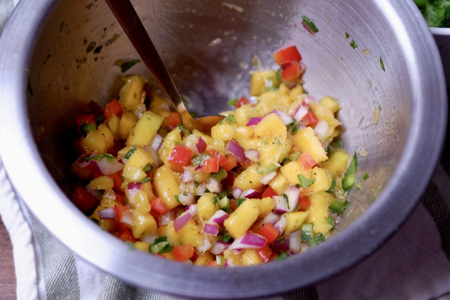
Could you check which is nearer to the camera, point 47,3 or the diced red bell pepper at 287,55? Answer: point 47,3
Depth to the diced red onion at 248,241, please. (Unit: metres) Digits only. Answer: 0.275
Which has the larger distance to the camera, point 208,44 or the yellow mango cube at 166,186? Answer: point 208,44
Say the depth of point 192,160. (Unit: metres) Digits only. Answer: 0.297
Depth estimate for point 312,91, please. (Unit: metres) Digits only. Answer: 0.340
